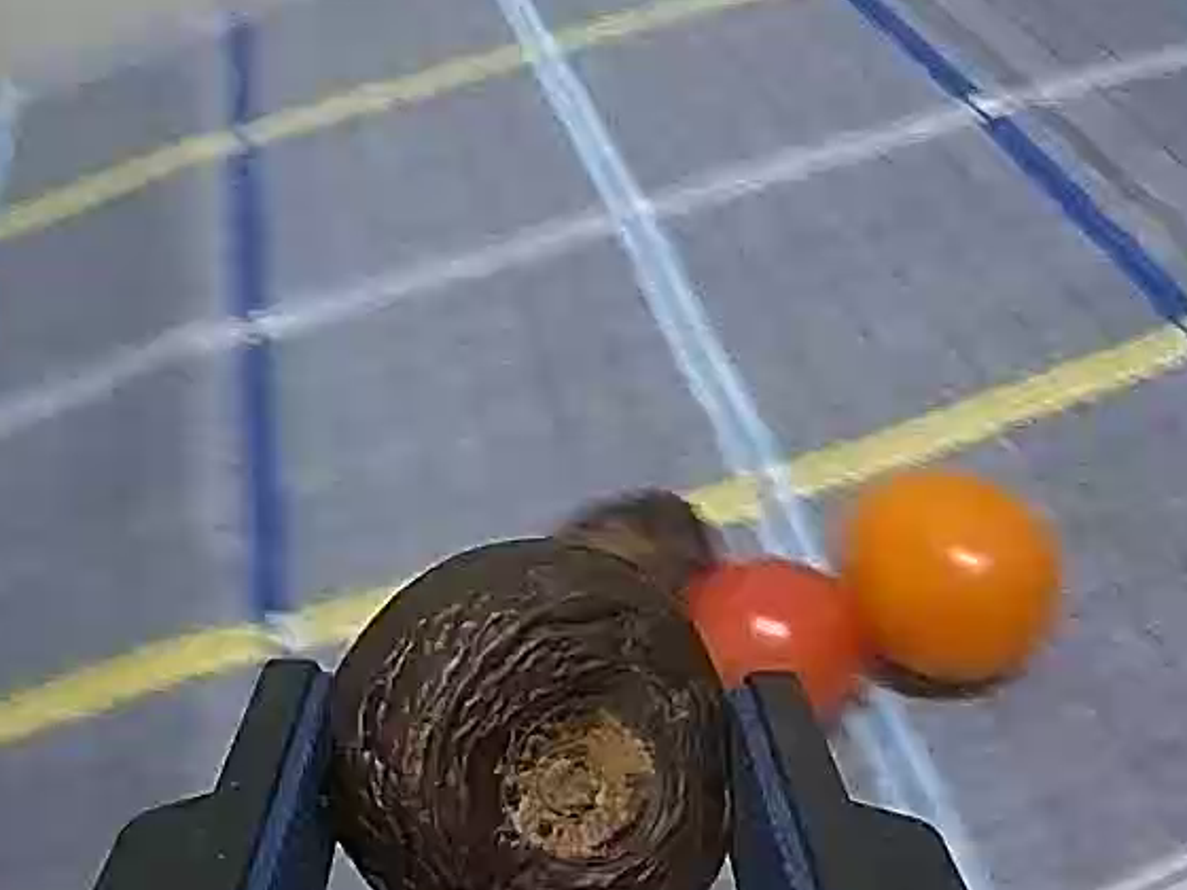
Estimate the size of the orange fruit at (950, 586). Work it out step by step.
True size ≈ 3.6 cm
Edge pixels: (950, 471), (950, 685)
Apparent size = 685 − 471 = 214 px
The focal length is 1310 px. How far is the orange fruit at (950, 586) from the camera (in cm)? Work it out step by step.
Depth = focal length × true size / apparent size = 1310 × 3.6 / 214 = 22.0 cm
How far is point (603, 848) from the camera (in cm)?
10.8
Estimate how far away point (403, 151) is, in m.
0.395
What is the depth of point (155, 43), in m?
0.512
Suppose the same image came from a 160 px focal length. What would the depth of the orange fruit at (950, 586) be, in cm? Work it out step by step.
Depth = focal length × true size / apparent size = 160 × 3.6 / 214 = 2.7 cm
